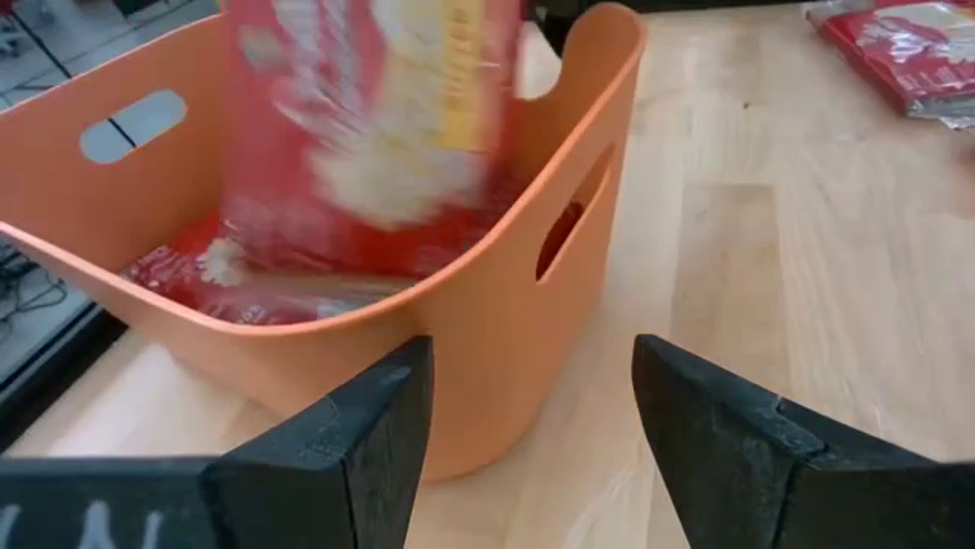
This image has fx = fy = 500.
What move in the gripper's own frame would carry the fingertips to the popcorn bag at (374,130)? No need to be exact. Left: 6 cm, then up: 4 cm, then forward: 11 cm.
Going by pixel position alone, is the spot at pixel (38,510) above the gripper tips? No.
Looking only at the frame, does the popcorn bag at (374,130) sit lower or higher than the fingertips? Higher.
